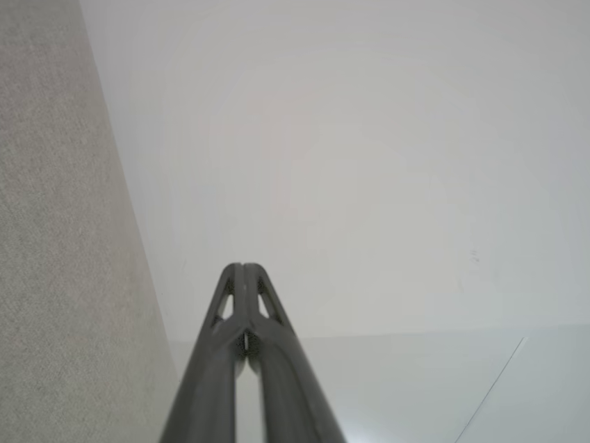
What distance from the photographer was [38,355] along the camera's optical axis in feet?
0.639

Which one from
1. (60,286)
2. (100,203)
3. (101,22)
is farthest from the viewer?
(101,22)

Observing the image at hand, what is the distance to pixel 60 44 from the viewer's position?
24.0 centimetres

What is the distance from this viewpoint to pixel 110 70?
458mm

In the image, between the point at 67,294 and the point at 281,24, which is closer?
the point at 67,294

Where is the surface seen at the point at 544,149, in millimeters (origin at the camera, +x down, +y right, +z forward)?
(-109, 371, 553)

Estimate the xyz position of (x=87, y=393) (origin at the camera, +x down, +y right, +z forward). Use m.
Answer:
(0.140, -0.168, 0.252)

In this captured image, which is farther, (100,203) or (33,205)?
(100,203)

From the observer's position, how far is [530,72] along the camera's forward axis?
496mm

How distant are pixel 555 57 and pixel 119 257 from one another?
23.98 inches

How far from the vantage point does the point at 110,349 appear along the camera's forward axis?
294mm

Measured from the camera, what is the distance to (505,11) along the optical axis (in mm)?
459

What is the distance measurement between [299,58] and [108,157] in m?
0.296

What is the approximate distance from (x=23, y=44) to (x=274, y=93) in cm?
34.3

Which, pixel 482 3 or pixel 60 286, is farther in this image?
pixel 482 3

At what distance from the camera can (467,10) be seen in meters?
0.457

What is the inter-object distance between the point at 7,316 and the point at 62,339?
0.060 metres

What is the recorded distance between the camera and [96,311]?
0.272m

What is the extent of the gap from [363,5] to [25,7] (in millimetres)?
396

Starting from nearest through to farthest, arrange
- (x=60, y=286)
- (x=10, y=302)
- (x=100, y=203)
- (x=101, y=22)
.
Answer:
(x=10, y=302)
(x=60, y=286)
(x=100, y=203)
(x=101, y=22)

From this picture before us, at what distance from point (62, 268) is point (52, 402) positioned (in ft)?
0.300

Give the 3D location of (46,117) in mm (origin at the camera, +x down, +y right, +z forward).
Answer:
(-74, -175, 216)

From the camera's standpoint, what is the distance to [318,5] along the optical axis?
448 millimetres
